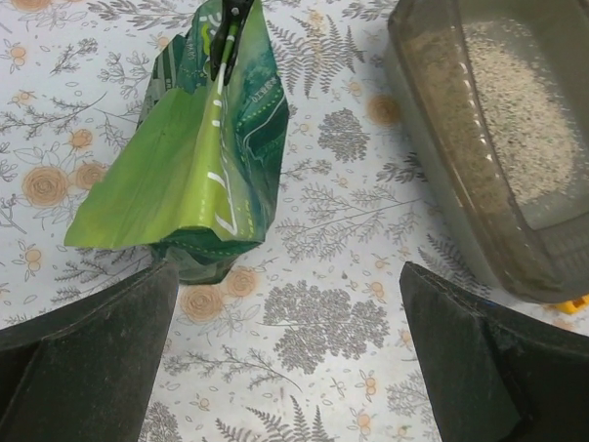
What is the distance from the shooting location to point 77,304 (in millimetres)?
98

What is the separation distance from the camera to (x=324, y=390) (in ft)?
1.225

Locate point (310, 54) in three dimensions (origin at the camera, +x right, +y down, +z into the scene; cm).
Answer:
(1.8, -19.0, 43.6)

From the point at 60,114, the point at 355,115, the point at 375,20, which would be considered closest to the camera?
the point at 60,114

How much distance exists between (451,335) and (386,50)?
1.233 feet

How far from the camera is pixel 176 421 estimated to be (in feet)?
1.126

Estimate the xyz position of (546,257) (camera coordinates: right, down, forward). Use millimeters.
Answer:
(227, 33, 341)

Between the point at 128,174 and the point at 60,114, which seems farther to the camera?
the point at 60,114

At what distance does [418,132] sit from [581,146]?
246mm

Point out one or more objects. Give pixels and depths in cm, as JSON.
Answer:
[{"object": "green bag", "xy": [202, 153], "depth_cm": 19.0}, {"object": "black clip", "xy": [227, 24], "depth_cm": 21.9}]

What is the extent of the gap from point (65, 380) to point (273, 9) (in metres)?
0.454

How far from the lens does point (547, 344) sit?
0.233 ft

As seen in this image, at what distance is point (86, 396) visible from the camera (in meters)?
0.085

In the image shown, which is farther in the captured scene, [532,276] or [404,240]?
[404,240]

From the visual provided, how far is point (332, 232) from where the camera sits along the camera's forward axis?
1.324 ft

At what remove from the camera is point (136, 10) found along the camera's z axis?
406 mm

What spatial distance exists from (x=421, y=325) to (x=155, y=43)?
40.3cm

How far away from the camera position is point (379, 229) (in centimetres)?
41.4
